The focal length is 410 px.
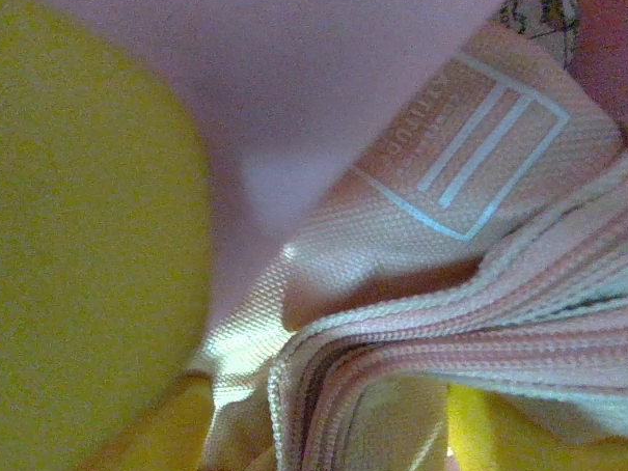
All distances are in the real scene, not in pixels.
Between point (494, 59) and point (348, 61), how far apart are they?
31 mm

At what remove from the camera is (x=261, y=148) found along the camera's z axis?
9.9 cm

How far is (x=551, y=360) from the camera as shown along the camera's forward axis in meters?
0.073

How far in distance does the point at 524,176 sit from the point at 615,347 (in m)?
0.034

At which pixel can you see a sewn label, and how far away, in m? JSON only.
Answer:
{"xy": [473, 142], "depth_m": 0.083}

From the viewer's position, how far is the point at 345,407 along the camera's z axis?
87 mm

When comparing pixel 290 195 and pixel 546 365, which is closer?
pixel 546 365

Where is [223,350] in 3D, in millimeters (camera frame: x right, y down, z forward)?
(-23, 29, 105)

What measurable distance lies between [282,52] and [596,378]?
9.2 centimetres

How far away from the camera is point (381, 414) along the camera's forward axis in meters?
0.091

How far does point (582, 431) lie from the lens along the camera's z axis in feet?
0.225

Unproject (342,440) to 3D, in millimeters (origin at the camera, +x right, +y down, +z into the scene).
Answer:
(6, 45, 88)

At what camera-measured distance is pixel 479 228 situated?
0.272 feet

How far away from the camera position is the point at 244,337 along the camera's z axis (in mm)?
103

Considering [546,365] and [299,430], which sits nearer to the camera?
[546,365]

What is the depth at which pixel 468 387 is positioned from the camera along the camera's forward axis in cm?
7.7

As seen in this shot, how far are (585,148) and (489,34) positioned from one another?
0.030m
